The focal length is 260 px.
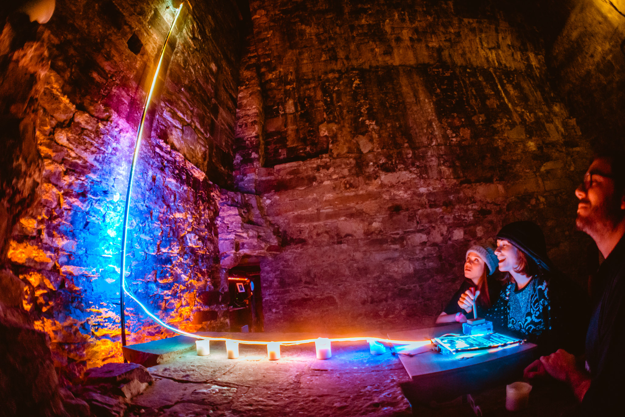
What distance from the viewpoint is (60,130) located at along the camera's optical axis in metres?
1.89

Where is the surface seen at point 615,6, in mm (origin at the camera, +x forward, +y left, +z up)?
(3359, -3933, 2610)

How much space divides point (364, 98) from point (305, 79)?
3.74ft

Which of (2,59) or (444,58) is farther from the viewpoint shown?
(444,58)

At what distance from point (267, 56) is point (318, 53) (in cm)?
98

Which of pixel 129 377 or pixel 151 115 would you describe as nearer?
pixel 129 377

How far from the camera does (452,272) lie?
3.69 metres

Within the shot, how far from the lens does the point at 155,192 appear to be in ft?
8.86

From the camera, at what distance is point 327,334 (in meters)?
3.07

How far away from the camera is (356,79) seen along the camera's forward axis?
15.1 feet

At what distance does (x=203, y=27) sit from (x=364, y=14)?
2.93m

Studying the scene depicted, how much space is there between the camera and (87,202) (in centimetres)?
202

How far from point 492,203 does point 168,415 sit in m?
4.43

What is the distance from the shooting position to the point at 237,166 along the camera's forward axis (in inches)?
171

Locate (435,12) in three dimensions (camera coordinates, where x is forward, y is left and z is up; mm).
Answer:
(4840, -2293, 3646)

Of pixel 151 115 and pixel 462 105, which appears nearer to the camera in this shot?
pixel 151 115

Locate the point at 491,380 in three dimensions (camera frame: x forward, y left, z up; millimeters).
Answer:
(1523, -1050, -1012)

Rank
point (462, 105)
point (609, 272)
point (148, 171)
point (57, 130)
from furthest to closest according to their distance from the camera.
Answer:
point (462, 105)
point (148, 171)
point (57, 130)
point (609, 272)

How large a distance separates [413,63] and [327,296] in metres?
4.28

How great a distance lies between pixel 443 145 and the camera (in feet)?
13.6

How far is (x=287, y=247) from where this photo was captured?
4.01 metres

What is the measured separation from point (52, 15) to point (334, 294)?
12.9 ft

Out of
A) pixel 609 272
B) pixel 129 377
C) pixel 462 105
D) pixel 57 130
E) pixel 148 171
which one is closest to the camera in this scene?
pixel 609 272
